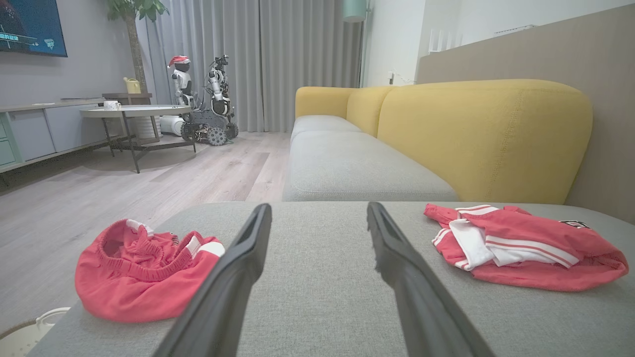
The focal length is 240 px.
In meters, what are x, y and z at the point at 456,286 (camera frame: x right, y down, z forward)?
(0.181, 0.126, 0.310)

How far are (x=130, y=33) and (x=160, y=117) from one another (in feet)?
3.151

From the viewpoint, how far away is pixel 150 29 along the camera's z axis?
3172mm

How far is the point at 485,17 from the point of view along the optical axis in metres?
1.451

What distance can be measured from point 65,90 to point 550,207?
3337 millimetres

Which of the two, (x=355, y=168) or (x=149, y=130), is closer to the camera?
(x=355, y=168)

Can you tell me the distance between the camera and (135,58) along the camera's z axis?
2.710 meters

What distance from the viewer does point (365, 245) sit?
38.9 cm

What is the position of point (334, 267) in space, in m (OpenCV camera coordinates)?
(0.024, 0.110, 0.339)

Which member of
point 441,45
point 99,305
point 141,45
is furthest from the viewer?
point 141,45

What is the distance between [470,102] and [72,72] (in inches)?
124.34

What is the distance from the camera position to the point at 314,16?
3304 mm

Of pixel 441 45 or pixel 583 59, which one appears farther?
pixel 441 45

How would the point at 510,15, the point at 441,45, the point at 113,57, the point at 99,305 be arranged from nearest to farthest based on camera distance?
the point at 99,305, the point at 510,15, the point at 441,45, the point at 113,57

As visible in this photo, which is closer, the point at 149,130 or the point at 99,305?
the point at 99,305

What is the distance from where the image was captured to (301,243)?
1.294 ft

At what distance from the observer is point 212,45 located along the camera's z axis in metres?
3.343

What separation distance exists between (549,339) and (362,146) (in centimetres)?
103.4

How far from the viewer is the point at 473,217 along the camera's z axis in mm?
383

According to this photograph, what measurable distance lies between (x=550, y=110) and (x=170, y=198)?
170.6cm

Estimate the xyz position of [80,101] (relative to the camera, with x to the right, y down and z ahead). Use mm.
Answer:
(-1953, -725, 1913)

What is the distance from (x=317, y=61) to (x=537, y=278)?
376.7cm

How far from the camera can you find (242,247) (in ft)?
0.272
